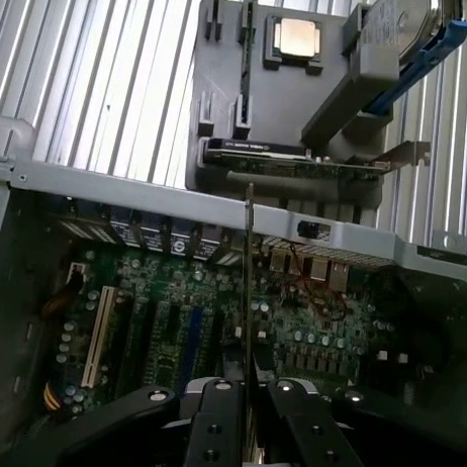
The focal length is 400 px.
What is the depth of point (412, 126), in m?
0.442
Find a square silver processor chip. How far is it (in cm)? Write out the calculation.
Pixel: (296, 35)
Edges: (275, 36), (318, 39)
Span in the image = √((318 - 275)² + (39 - 36)²) = 43 px
Physical span ≈ 4.7 cm
Distance from the camera = focal length × physical span / span in the image = 400 × 4.7 / 43 = 43.7 cm
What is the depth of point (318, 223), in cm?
23.2
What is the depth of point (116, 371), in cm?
34.6
